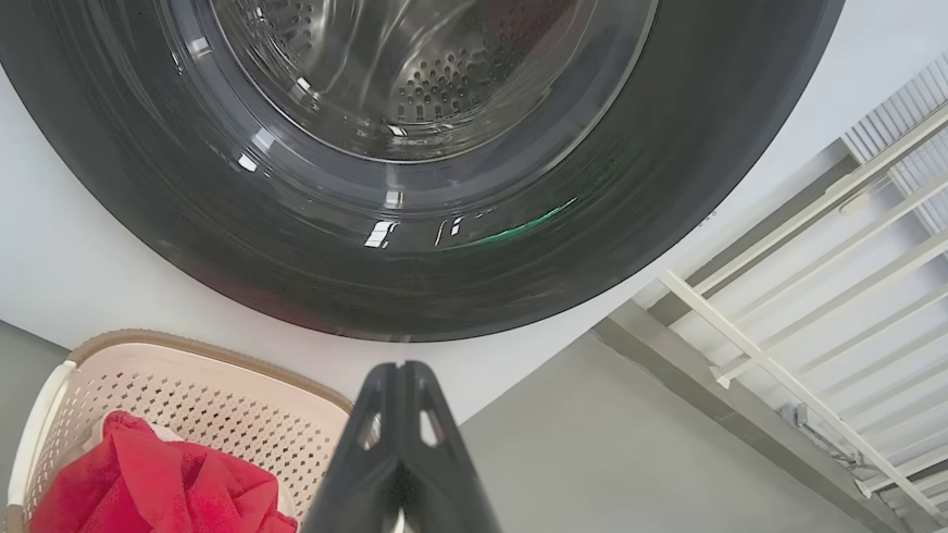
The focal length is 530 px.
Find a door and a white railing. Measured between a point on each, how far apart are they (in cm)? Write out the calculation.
Door: at (192, 205), depth ≈ 39.2 cm
White railing: at (899, 272), depth ≈ 143.5 cm
Gap in the image plane ≈ 155.7 cm
Depth gap = 143.5 − 39.2 = 104.3 cm
Straight-line distance = √(gap in the image plane² + depth gap²) = √(155.7² + 104.3²) = 187.4 cm
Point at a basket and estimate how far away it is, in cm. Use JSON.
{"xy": [182, 391], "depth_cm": 48.8}
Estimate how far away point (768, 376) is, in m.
1.735
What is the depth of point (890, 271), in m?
1.441
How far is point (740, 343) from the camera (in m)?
1.620
